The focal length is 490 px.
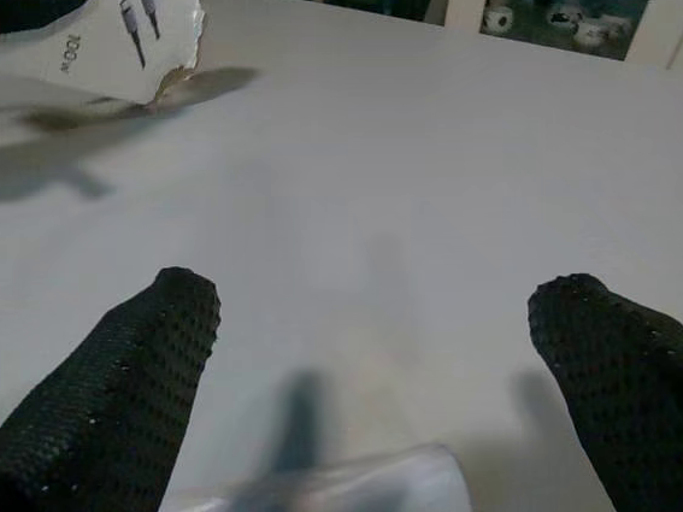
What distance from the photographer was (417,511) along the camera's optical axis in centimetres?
11.9

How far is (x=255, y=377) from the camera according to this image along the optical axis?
149mm

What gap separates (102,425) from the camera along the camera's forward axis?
0.061 metres

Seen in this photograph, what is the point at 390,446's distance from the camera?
133 millimetres

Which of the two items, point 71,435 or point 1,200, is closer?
point 71,435

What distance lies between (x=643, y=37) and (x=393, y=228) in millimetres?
751

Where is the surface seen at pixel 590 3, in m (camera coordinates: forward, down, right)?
(0.771, -0.408, 0.402)

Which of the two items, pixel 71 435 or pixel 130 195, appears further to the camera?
pixel 130 195

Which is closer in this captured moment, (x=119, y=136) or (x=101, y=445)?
(x=101, y=445)

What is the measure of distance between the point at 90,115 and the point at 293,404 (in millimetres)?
239

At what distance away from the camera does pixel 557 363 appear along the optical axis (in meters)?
0.092

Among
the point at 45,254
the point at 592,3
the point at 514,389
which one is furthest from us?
the point at 592,3

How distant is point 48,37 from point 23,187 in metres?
0.084

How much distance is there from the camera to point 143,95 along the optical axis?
1.005 feet

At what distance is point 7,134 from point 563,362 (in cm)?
30.2

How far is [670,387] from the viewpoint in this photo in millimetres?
65

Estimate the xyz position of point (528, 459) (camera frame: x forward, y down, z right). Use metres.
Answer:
(0.128, 0.054, 0.049)

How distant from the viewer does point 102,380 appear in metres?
0.064

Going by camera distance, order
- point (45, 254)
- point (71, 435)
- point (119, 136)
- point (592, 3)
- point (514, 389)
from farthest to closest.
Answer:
point (592, 3) → point (119, 136) → point (45, 254) → point (514, 389) → point (71, 435)

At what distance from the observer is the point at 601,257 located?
19.5 cm

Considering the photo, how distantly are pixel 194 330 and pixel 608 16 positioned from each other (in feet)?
3.012

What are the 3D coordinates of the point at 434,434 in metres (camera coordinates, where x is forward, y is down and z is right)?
(0.135, 0.049, 0.026)

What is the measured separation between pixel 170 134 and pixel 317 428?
20.1 cm
